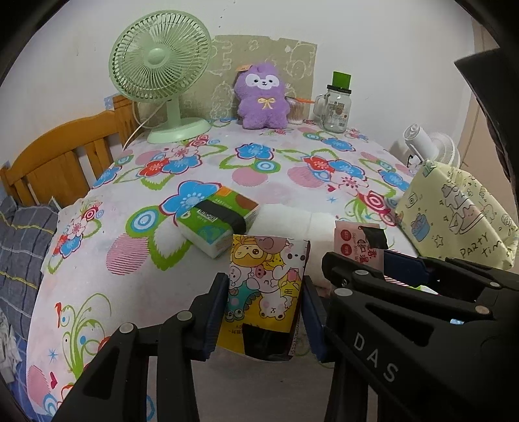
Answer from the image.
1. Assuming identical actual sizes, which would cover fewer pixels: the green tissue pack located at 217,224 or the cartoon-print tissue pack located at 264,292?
the green tissue pack
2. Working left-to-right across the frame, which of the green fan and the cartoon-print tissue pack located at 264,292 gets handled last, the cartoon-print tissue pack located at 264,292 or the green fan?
the cartoon-print tissue pack
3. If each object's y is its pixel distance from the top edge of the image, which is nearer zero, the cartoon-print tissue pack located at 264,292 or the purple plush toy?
the purple plush toy
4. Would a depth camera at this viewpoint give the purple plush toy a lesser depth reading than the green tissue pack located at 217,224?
no
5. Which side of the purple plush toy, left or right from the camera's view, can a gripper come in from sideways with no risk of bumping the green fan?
right
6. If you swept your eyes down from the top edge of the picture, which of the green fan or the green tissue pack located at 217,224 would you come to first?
the green fan
